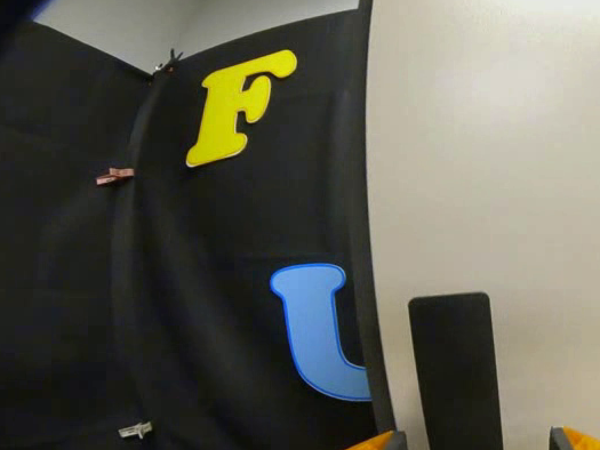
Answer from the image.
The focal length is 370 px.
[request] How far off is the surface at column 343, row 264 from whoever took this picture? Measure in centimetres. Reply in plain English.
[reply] In camera coordinates, the surface at column 343, row 264 has a depth of 70 cm.
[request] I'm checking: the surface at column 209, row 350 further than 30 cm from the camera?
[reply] yes
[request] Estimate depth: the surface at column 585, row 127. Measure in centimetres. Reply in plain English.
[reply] The distance between the lens and the surface at column 585, row 127 is 15 cm.
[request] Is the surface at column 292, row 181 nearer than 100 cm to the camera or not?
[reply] yes
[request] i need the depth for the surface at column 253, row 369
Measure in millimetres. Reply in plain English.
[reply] In camera coordinates, the surface at column 253, row 369 has a depth of 725 mm.
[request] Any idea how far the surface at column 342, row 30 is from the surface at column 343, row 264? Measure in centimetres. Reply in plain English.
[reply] The distance of the surface at column 342, row 30 from the surface at column 343, row 264 is about 66 cm.
